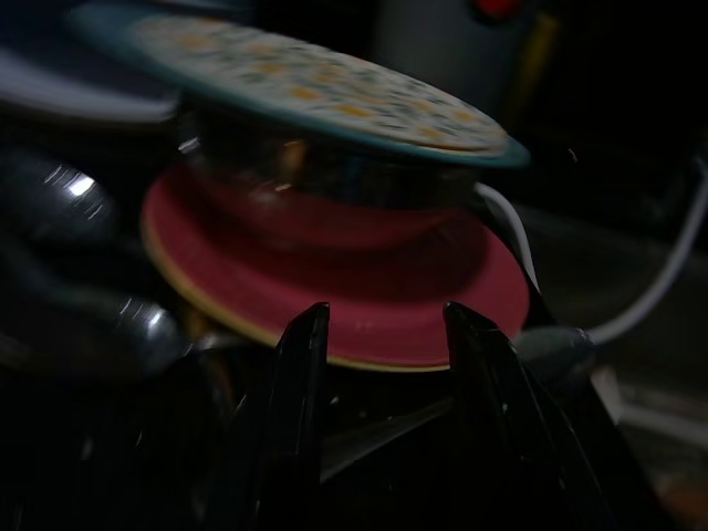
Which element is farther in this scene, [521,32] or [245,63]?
[521,32]

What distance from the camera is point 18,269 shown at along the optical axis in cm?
18.9

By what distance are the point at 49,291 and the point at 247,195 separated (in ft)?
0.303

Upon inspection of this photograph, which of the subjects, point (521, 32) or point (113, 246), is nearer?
point (113, 246)

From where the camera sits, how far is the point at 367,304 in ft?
0.691

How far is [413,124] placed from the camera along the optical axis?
195mm

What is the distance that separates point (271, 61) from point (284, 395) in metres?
0.198

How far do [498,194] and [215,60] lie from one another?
12.53 inches

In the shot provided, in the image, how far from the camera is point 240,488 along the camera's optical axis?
6.1 centimetres

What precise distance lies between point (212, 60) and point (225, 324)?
0.118 metres

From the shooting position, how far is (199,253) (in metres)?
0.205

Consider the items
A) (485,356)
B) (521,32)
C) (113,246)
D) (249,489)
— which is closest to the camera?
(249,489)

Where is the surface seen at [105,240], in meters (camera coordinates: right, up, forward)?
(-0.121, 0.011, 0.215)

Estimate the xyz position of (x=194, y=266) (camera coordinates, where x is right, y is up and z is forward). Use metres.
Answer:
(-0.069, -0.001, 0.193)

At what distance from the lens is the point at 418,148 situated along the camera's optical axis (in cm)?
16.8

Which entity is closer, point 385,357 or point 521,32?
point 385,357

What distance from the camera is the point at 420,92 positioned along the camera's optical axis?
0.908ft

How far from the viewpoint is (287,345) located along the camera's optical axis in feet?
0.289

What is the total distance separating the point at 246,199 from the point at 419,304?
9.7 centimetres

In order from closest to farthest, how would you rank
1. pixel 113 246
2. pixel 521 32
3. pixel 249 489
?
pixel 249 489
pixel 113 246
pixel 521 32

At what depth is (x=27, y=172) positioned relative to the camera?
226mm

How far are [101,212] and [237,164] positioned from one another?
0.098 metres

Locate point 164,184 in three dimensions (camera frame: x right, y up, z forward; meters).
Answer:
(-0.098, 0.041, 0.229)
